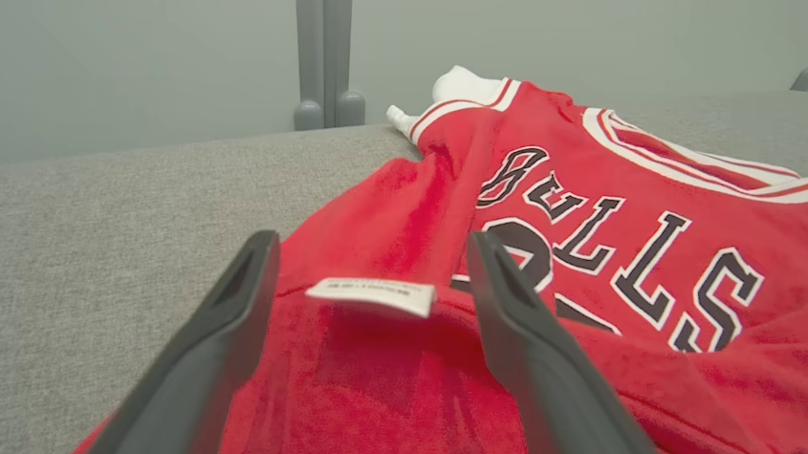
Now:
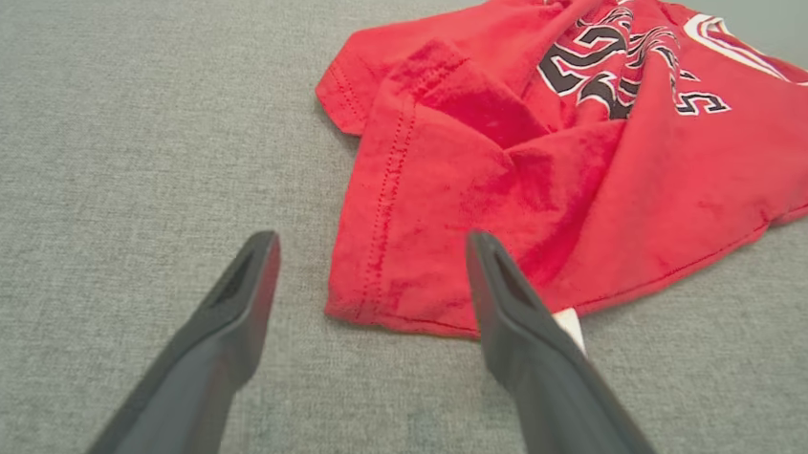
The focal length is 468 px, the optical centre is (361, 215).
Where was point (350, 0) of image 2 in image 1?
[137, 220]
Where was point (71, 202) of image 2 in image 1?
out of view
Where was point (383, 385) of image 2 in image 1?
out of view
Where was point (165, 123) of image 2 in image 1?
out of view
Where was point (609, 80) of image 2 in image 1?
hidden
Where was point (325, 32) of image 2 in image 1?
[79, 332]
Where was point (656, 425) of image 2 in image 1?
out of view
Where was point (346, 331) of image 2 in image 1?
out of view
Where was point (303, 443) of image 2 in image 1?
out of view
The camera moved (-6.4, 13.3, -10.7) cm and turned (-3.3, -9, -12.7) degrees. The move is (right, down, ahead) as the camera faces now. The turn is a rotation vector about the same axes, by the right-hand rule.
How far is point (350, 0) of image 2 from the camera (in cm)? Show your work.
In image 1: (137, 220)
Lens distortion: small
With the camera's turn undone = (137, 220) rotated by (3.3, 9, 12.7) degrees = (227, 155)
Shift in y = 155 - 0 = 155 px
Pixels from centre = 155 - 215 = -60 px
Depth = (focal length * move down - pixels from centre * move ahead) / shift = (468 * 13.3 - (-60) * (-10.7)) / 155 = (6224.4 - 642) / 155 = 5582.4 / 155 = 36.0 cm
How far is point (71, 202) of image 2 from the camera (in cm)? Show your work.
In image 1: out of view, so can't triangulate
Depth by eye ≈ 18.1 cm
